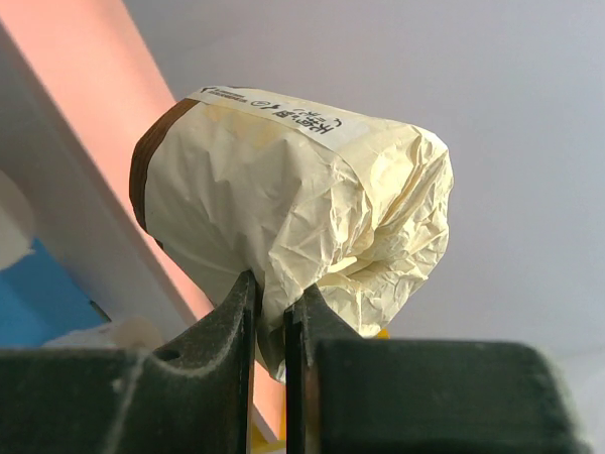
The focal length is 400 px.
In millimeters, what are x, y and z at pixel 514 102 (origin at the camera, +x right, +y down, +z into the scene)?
(330, -193, 618)

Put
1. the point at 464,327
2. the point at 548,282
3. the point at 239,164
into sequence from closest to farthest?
1. the point at 239,164
2. the point at 548,282
3. the point at 464,327

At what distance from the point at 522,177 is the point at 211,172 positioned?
67.6cm

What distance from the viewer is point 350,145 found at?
12.7 centimetres

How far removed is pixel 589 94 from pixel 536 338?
19.96 inches

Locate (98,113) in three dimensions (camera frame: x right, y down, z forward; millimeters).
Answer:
(-153, -85, 295)

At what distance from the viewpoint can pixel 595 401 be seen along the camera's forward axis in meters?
0.75

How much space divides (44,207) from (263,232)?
70.2cm

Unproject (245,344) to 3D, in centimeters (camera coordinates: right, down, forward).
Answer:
(-1.2, 2.6, 8.6)

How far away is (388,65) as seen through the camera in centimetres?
59.4

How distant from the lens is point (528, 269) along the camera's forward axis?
76.5 cm

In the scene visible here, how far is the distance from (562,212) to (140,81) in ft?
2.33

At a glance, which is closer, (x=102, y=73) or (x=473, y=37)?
(x=102, y=73)

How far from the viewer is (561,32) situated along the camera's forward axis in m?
0.57

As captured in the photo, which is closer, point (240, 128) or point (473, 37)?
point (240, 128)

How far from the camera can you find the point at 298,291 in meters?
0.11

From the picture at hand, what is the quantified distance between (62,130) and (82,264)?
1.771 feet

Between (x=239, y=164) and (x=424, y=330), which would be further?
(x=424, y=330)

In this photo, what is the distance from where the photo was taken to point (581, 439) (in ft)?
0.10

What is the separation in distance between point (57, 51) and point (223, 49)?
340 mm

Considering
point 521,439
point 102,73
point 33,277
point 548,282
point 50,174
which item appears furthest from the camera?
point 548,282

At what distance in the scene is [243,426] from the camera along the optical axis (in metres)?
0.08

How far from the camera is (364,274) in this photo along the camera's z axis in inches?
6.53
